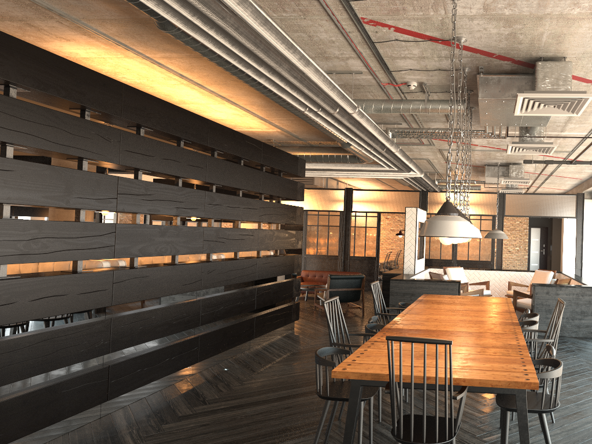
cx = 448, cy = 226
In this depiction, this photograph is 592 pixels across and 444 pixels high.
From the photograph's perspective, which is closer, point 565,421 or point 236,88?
point 565,421

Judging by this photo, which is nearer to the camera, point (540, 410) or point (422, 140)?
point (540, 410)

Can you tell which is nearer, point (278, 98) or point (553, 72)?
point (553, 72)

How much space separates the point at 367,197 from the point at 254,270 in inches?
249

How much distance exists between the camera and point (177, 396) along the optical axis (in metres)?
4.47

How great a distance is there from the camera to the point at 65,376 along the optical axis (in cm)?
357

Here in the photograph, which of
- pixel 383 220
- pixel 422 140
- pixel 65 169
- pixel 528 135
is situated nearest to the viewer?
pixel 65 169

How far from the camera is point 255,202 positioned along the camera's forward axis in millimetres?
6245

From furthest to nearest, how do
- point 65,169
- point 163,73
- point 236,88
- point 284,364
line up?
point 284,364 → point 236,88 → point 163,73 → point 65,169

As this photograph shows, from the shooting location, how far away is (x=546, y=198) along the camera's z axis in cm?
1205

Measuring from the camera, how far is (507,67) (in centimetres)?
434

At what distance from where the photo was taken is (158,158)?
174 inches

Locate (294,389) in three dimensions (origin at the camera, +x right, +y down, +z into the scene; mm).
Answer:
(-1516, 1612, 4752)

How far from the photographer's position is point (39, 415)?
3314 mm

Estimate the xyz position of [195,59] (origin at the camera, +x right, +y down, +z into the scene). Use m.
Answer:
(-2.31, -1.52, 4.38)

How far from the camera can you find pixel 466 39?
3704mm

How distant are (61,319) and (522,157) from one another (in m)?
7.24

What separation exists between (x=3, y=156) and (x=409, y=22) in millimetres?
2837

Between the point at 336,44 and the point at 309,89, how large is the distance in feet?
1.43

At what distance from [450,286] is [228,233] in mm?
3648

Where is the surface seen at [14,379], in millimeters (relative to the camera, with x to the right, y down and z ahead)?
(-2822, 993, 3128)

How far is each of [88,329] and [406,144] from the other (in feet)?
17.4

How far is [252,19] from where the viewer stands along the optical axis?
261 centimetres
